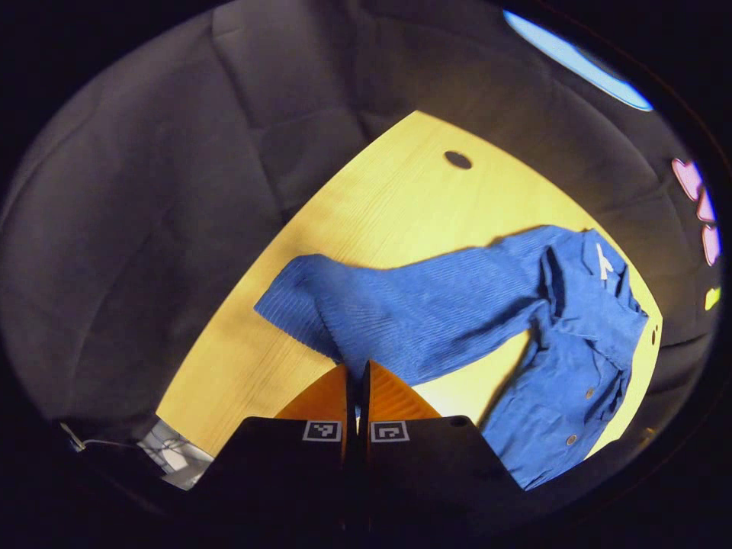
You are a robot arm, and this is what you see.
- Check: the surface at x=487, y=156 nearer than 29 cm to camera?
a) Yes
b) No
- b
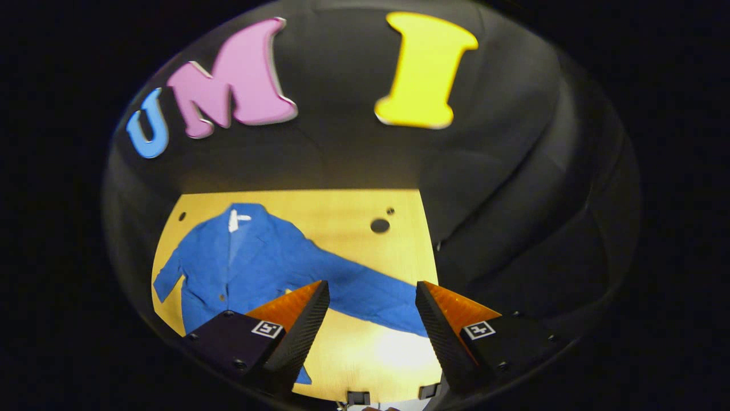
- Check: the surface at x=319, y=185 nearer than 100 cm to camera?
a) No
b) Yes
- b
